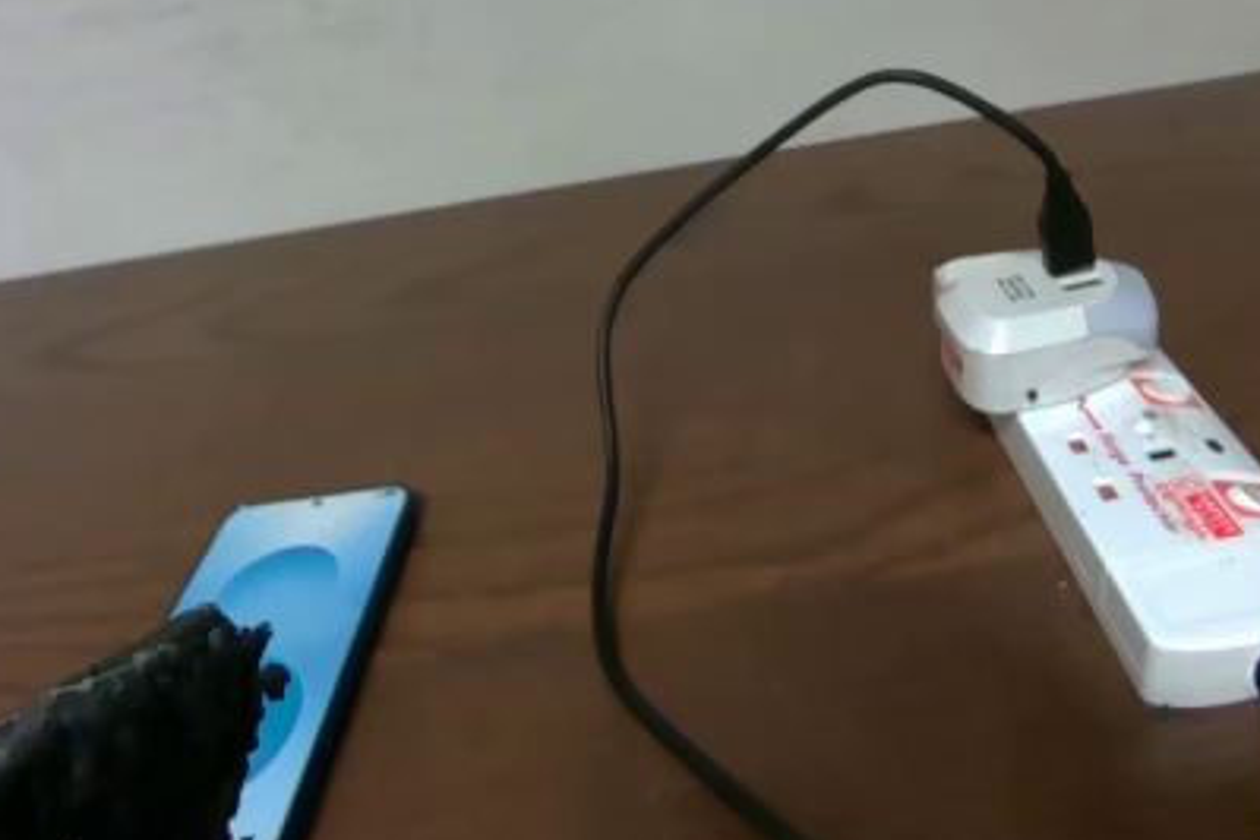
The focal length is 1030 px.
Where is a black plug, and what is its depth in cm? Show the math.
Location: (1065, 216)
Edges: (1056, 165), (1071, 272)
Size in the image = √((1071 - 1056)² + (272 - 165)²) = 108 px
Actual size ≈ 3.7 cm
Distance = focal length · actual size / size in the image = 1030 · 3.7 / 108 = 35.3 cm
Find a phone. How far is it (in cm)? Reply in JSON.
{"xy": [301, 570], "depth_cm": 34.0}
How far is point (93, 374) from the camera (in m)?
0.49
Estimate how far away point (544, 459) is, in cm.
39.1
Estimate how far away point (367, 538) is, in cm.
34.7
